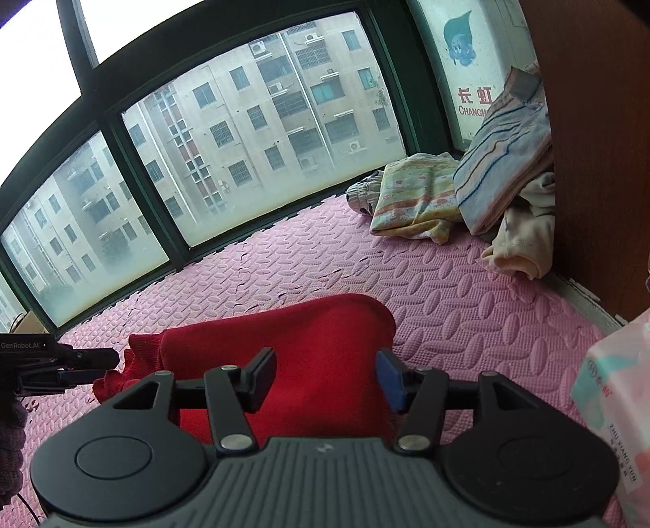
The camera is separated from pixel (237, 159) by 0.593 m.
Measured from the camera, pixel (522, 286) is 0.234 m away.
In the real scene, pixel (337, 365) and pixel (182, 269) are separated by 0.572 m, point to point.
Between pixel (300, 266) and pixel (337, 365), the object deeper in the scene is pixel (300, 266).
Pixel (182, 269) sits 0.638 m from the camera.
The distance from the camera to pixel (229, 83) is 0.504 m.
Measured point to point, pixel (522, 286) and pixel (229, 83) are 0.619 m apart.
